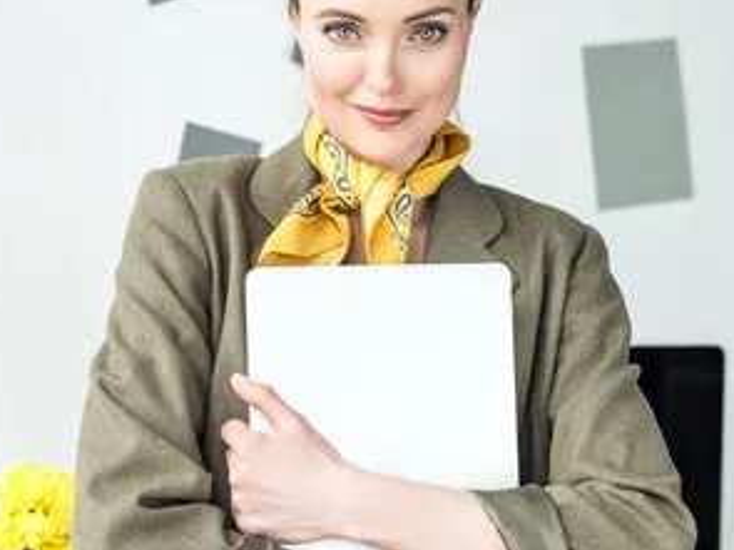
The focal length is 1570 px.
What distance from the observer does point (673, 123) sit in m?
2.11

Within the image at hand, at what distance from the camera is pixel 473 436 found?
43.7 inches

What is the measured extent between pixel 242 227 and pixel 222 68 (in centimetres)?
74

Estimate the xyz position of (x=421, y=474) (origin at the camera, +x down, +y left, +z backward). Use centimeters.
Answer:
(14, -4, -110)

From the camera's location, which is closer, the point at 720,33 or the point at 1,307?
the point at 1,307

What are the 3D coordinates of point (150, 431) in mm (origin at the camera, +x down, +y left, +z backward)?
(106, 146, -1060)

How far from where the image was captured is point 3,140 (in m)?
1.76

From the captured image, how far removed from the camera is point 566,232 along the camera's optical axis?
122 centimetres

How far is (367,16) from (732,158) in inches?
44.8

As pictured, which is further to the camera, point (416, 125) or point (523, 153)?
point (523, 153)

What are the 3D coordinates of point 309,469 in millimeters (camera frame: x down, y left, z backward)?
(129, 38, -1049)

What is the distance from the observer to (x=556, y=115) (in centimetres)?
205

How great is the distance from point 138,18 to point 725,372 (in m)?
0.88

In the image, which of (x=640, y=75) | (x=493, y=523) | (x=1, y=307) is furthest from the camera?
(x=640, y=75)

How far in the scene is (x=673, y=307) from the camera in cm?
210

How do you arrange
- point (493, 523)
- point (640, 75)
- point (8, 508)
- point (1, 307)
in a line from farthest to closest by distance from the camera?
point (640, 75) > point (1, 307) > point (8, 508) > point (493, 523)

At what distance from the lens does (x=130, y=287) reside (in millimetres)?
1126

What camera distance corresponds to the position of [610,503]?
1.09m

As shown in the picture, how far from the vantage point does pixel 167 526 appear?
3.38 feet

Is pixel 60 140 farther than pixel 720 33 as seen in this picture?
No

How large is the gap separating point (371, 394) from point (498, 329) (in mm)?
103

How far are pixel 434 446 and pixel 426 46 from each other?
0.96ft

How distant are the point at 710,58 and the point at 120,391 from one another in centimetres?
129
